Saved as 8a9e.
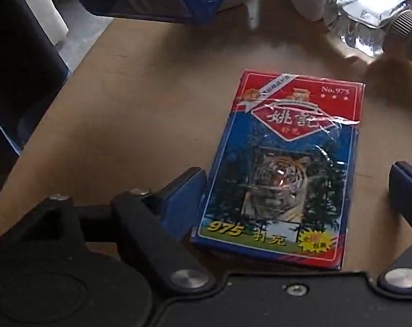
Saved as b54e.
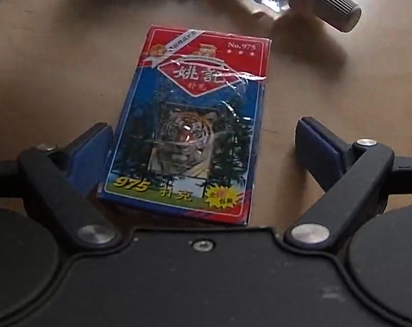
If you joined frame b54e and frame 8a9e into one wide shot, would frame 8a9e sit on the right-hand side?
no
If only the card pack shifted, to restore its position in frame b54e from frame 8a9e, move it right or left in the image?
left
